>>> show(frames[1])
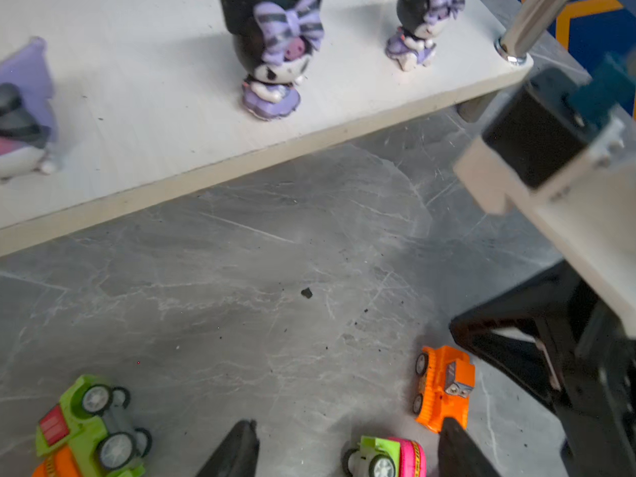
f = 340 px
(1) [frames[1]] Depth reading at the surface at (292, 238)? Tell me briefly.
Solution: Roughly 23.6 centimeters.
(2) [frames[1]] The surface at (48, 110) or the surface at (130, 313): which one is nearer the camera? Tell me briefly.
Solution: The surface at (48, 110) is the nearer one.
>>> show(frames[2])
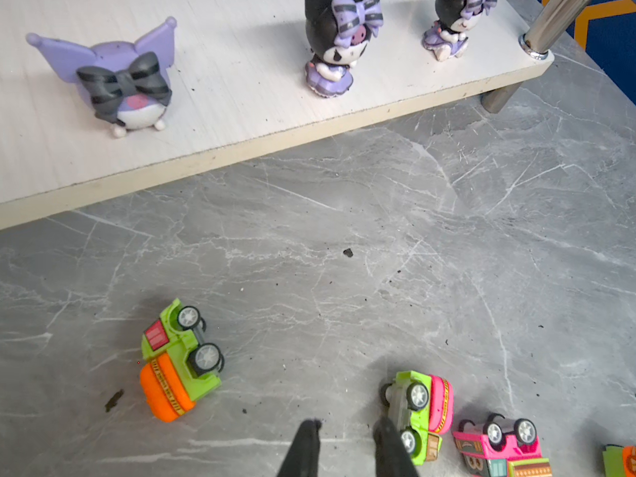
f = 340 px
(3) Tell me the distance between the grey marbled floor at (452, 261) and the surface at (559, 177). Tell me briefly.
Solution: My estimate is 17.9 centimeters.
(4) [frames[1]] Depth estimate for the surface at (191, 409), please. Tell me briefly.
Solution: It's roughly 18.2 centimeters from the lens.
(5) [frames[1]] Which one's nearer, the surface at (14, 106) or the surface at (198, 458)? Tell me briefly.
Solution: It looks like the surface at (14, 106) is nearer.
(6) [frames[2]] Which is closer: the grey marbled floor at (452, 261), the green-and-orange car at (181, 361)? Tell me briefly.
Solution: The nearer one is the green-and-orange car.
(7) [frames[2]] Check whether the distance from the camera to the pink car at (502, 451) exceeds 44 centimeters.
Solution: no
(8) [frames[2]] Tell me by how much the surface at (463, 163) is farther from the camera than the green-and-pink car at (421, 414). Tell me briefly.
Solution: Around 12.8 centimeters, I think.
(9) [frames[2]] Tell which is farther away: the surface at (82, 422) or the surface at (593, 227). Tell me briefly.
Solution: The surface at (593, 227) sits farther back.
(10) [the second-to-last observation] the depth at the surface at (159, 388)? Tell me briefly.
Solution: I'd say 18.3 centimeters.
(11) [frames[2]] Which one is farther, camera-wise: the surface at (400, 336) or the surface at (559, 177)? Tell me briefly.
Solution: The surface at (559, 177) is deeper.
